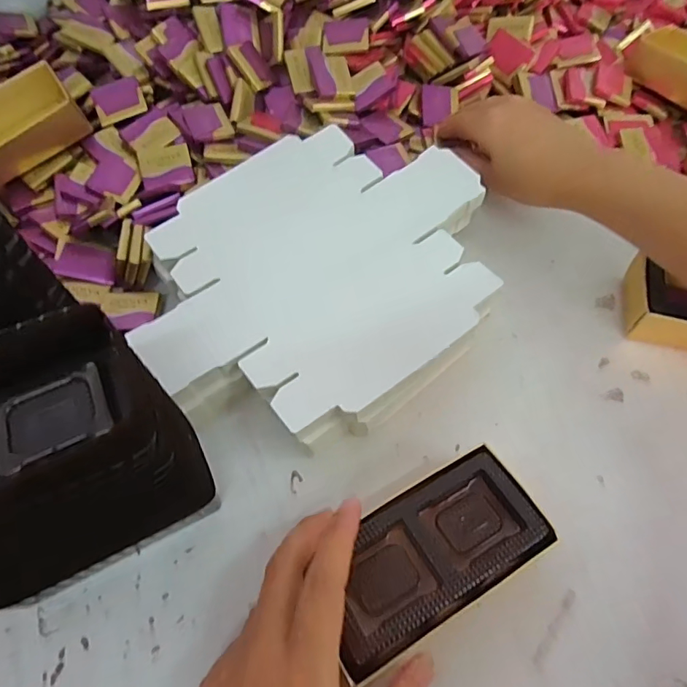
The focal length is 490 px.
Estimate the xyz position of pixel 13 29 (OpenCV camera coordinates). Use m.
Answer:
(-0.297, -0.283, 0.442)

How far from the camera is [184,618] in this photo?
9.67 inches

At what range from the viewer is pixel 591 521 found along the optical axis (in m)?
0.267

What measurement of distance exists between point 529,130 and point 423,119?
0.127 meters

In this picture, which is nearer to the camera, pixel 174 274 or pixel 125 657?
pixel 125 657

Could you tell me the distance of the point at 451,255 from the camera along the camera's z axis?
1.030 ft

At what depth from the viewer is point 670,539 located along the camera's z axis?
260 millimetres

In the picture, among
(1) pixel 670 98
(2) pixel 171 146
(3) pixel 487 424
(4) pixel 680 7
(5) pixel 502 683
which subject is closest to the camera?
(5) pixel 502 683

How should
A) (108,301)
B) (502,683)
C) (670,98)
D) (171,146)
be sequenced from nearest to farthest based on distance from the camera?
1. (502,683)
2. (108,301)
3. (171,146)
4. (670,98)

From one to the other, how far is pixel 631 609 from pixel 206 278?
0.966 feet

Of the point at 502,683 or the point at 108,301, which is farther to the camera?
the point at 108,301

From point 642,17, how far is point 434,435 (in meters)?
0.468

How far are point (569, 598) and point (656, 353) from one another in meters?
0.165

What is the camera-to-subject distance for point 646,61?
423 mm

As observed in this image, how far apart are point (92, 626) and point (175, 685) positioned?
0.171ft

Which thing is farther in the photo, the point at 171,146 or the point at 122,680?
the point at 171,146

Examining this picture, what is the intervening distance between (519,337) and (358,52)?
0.917 feet

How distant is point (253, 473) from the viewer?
28.4 centimetres

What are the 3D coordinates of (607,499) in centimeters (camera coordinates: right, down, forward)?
(14.6, 8.6, 27.1)

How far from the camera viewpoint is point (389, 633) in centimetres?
21.4

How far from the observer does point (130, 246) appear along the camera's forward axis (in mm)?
333

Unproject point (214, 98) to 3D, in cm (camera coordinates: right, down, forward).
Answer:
(-10.6, -20.2, 40.4)

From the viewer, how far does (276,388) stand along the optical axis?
272 mm
